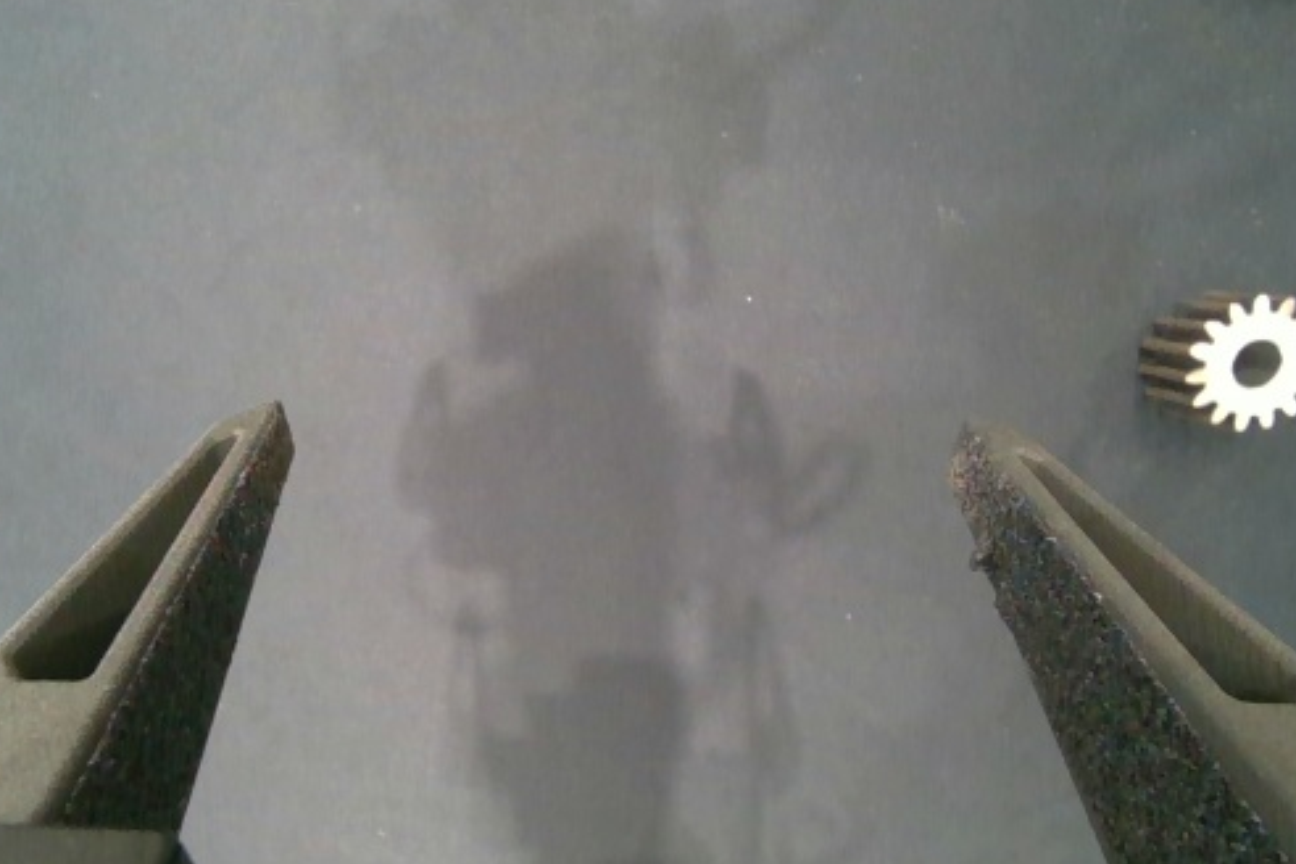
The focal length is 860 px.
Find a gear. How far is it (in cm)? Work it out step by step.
Pixel: (1231, 362)
Endpoints: (1234, 296), (1234, 425)
Span in pixels = 425 - 296 = 129 px
Physical span ≈ 4.1 cm
Depth = focal length × physical span / span in pixels = 860 × 4.1 / 129 = 27.3 cm
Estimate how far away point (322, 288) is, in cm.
29.3
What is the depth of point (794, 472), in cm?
30.2
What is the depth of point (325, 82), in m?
0.277
